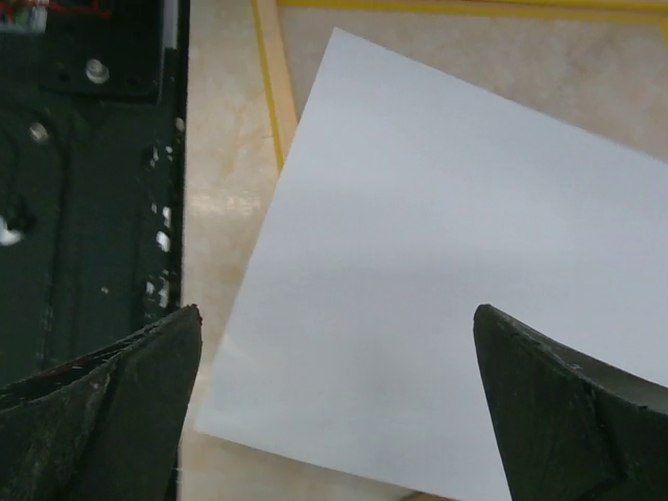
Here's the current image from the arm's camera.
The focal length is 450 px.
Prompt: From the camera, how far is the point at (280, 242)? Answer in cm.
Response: 29.0 cm

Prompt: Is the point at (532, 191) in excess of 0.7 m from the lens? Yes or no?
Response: no

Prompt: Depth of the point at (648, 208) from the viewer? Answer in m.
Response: 0.366 m

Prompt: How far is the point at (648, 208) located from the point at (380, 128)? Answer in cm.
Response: 23.7 cm

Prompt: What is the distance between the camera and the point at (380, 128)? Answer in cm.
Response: 33.7 cm

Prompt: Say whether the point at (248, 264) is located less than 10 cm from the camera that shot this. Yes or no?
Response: no

